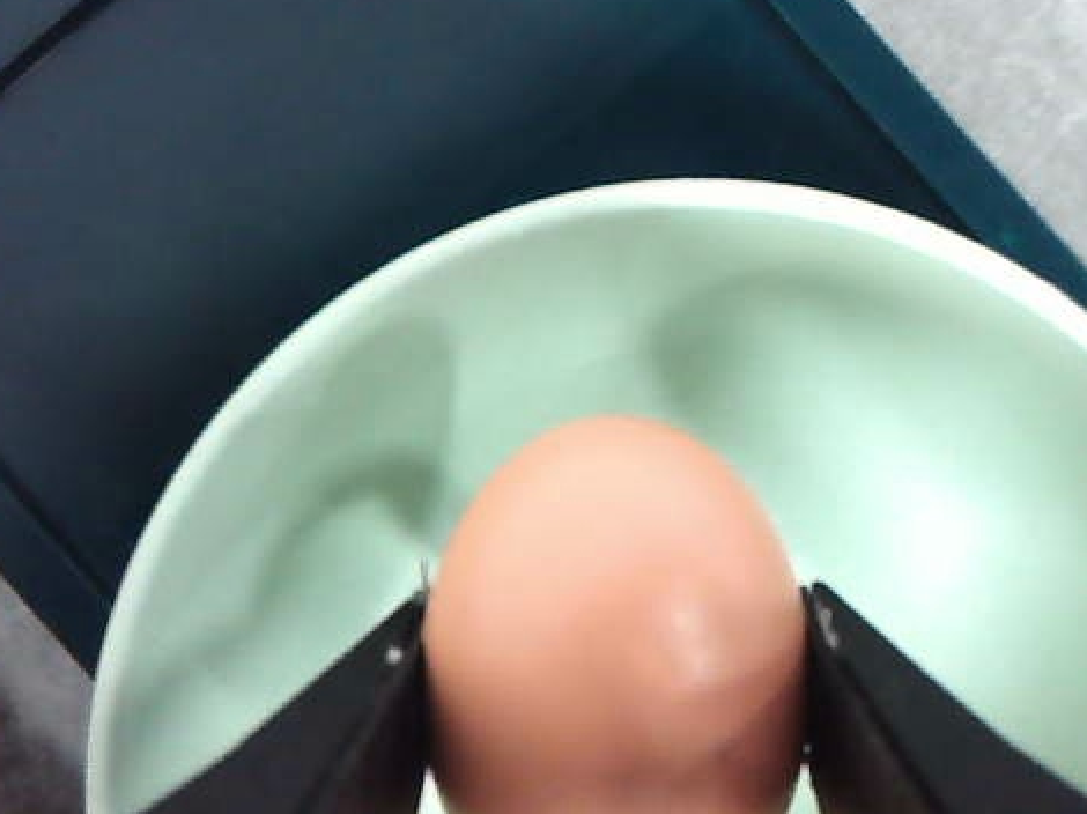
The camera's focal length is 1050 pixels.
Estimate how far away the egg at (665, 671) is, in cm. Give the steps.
Real size ≈ 3.7 cm
Edge pixels: (429, 671), (803, 671)
Size in pixels = 803 − 429 = 374 px
Depth = focal length × real size ÷ size in pixels = 1050 × 3.7 ÷ 374 = 10.4 cm
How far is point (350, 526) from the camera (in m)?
0.15
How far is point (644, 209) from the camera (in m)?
0.12
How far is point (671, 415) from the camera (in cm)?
16.6
